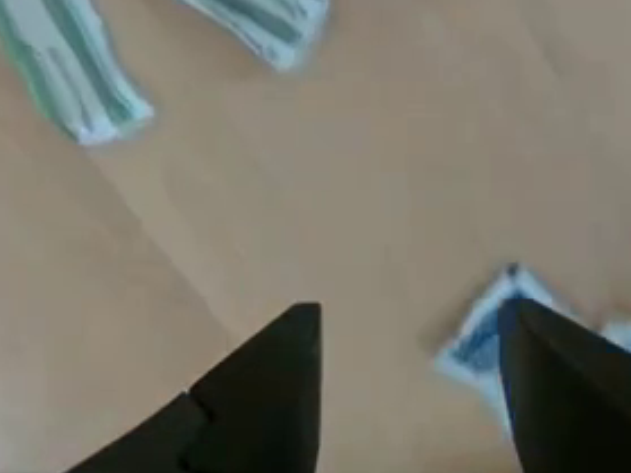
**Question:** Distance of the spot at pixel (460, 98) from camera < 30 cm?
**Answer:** yes

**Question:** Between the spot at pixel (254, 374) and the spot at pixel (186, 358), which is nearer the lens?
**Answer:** the spot at pixel (254, 374)

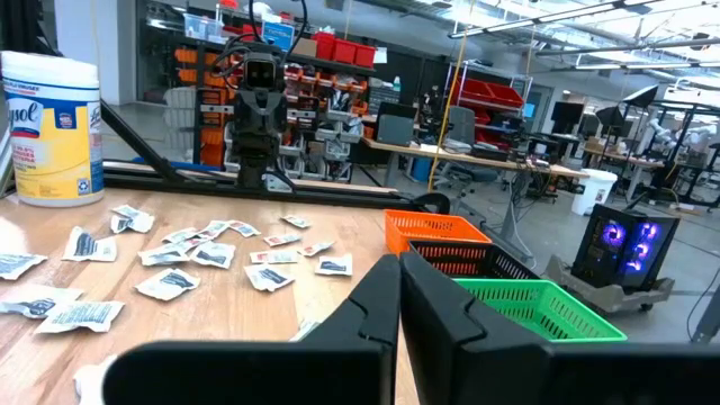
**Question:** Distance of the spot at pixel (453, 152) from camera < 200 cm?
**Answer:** no

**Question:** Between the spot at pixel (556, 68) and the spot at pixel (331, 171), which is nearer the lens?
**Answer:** the spot at pixel (331, 171)

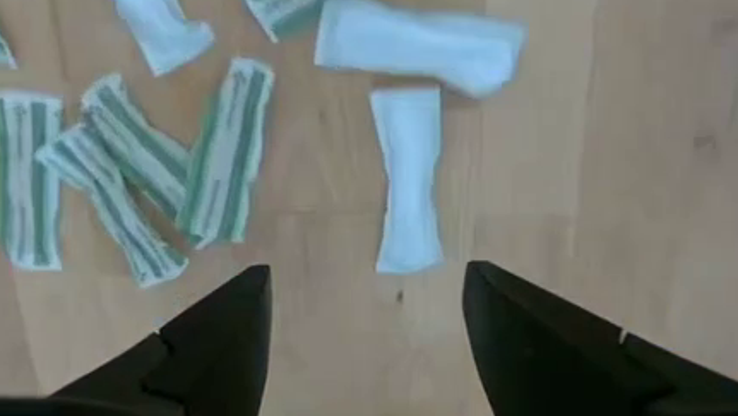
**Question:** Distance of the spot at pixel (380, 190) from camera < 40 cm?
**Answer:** yes

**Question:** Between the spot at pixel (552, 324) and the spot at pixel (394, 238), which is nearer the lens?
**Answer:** the spot at pixel (552, 324)

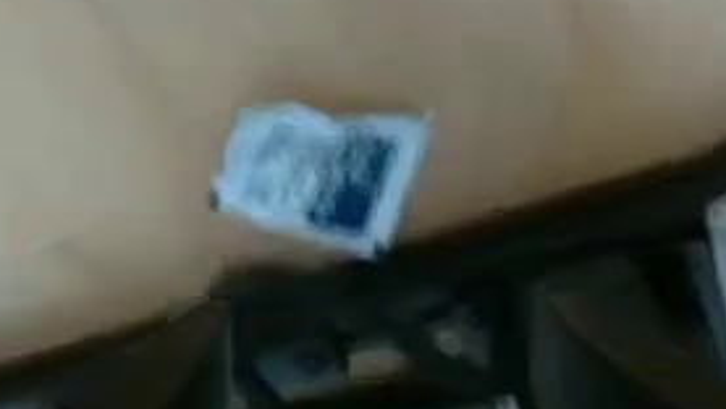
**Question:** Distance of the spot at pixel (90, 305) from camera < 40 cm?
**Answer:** yes

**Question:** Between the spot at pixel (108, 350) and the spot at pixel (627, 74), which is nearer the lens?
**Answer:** the spot at pixel (627, 74)

